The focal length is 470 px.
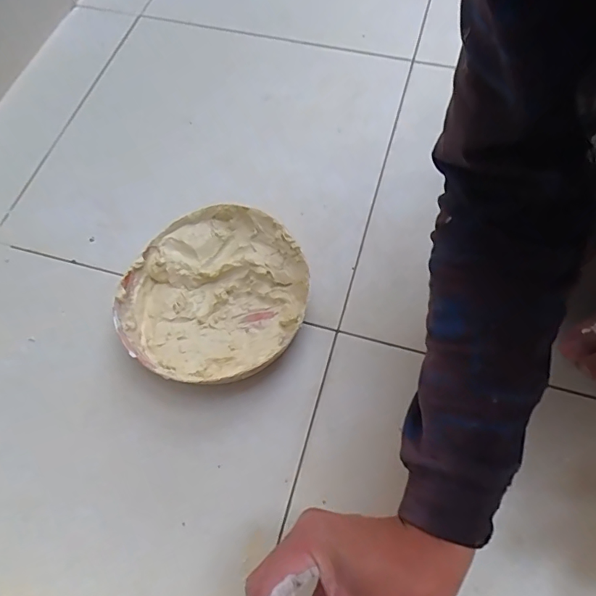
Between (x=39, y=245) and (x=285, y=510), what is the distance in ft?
1.26

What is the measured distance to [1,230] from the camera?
0.53m

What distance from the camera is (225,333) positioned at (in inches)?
18.02

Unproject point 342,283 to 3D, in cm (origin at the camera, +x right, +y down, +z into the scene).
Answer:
(4.7, -1.6, 48.6)

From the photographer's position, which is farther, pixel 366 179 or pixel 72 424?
pixel 366 179

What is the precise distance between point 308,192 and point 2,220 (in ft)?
1.15

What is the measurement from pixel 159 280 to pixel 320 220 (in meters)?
0.19

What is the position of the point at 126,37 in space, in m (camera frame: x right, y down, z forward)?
(-0.243, -0.369, 0.659)

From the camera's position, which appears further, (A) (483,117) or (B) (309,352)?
(B) (309,352)

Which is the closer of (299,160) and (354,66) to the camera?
(299,160)

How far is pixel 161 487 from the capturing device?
40.2cm

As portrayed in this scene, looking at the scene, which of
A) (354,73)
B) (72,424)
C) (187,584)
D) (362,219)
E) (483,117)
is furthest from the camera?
(354,73)

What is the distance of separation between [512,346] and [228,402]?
252 millimetres

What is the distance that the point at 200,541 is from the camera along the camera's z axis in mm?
386

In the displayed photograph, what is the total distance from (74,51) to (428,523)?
706 mm

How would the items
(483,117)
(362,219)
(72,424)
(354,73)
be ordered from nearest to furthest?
(483,117) < (72,424) < (362,219) < (354,73)

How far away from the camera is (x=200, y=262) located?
47.3 cm

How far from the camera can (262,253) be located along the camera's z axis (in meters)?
0.47

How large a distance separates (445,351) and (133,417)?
28.7cm

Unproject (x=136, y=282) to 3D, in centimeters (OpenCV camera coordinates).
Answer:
(-16.3, -1.6, 46.9)

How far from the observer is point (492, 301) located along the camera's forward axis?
297 millimetres

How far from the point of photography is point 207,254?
47.5cm

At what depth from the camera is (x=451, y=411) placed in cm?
28.7
